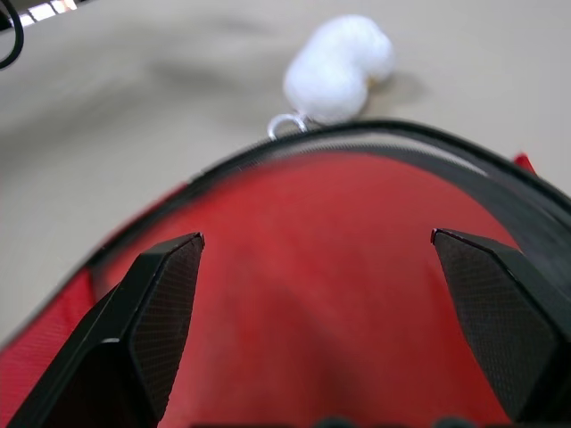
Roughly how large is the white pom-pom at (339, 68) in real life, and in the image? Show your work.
Real span ~ 6.9 cm
Endpoints: (302, 115), (376, 24)
Span in the image = sqrt((376 - 302)**2 + (115 - 24)**2) = 117 px
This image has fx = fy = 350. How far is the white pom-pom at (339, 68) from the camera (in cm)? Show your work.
Distance from the camera = focal length * real span / span in the image = 350 * 6.9 / 117 = 20.6 cm
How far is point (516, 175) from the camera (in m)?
0.14
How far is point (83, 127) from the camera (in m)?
0.26
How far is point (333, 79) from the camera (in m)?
0.20
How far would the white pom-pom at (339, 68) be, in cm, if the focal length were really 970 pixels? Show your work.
Distance from the camera = focal length * real span / span in the image = 970 * 6.9 / 117 = 57.2 cm
